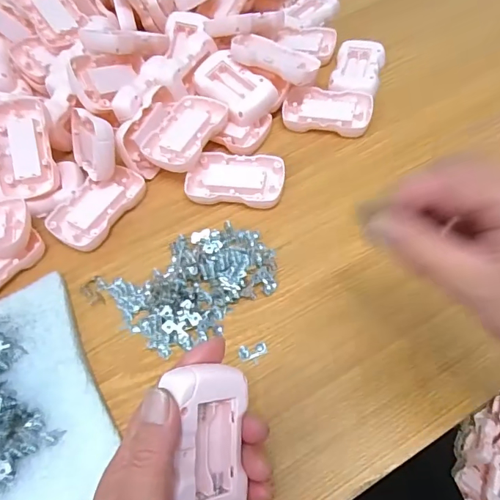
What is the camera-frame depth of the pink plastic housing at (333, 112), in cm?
45.6
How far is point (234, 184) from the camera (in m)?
0.408
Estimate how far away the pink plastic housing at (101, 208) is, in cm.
40.5
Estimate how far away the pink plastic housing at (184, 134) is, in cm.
42.9
